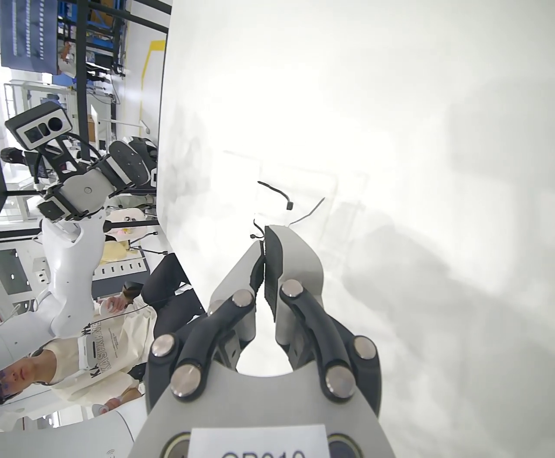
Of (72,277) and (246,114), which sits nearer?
(246,114)

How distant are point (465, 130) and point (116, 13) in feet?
4.62

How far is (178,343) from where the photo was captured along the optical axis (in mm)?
70

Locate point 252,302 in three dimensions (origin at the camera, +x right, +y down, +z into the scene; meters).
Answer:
(-0.006, 0.028, 0.079)

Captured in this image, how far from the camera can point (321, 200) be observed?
16.2 cm

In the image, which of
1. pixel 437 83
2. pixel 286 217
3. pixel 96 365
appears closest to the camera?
pixel 437 83

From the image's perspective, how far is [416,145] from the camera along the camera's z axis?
111mm

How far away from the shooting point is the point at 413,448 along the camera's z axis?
0.13m

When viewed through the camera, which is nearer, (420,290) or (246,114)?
(420,290)

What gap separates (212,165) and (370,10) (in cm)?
23.0

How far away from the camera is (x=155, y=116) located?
258.0 centimetres

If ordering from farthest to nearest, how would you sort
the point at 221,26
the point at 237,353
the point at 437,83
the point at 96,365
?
the point at 96,365 > the point at 221,26 > the point at 437,83 > the point at 237,353

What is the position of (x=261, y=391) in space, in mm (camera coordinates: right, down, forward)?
(-2, 46, 58)

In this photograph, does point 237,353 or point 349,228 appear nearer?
point 237,353

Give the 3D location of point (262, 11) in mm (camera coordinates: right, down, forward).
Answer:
(-5, -208, 187)

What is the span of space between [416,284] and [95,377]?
1.24 meters

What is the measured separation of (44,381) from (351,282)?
124.6 cm

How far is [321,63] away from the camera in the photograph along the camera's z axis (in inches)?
5.85

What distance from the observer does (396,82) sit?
4.49 inches

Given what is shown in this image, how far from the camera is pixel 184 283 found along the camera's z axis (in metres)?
0.96

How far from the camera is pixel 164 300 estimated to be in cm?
95.7

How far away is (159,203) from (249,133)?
0.38m

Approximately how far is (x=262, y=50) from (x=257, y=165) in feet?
0.36
